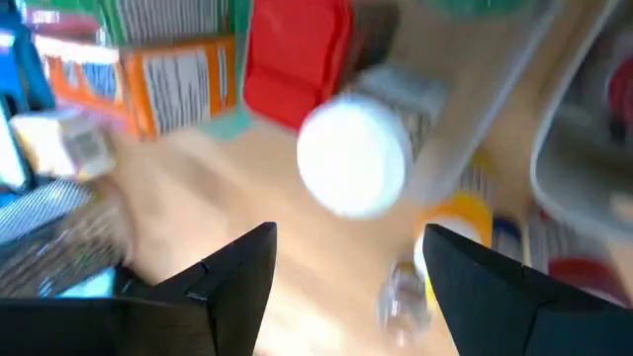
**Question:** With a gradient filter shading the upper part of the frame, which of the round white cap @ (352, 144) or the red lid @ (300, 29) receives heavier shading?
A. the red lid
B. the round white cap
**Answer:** A. the red lid

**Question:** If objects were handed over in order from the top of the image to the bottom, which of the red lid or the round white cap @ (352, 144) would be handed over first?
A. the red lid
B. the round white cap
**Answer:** A. the red lid

